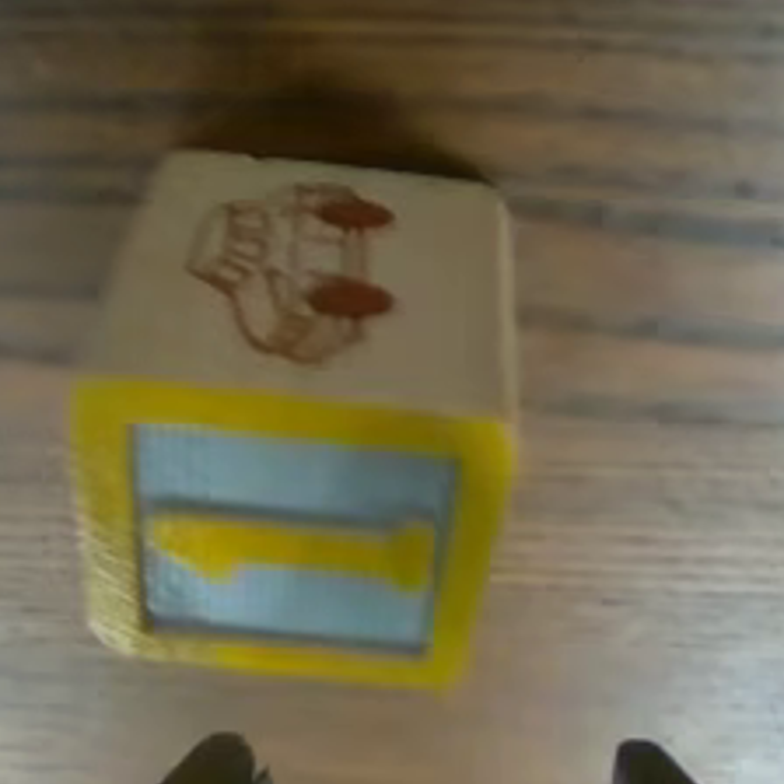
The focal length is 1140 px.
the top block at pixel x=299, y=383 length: 4.1 centimeters
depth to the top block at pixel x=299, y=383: 7.6 centimeters
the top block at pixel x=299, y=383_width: 2.9 centimeters
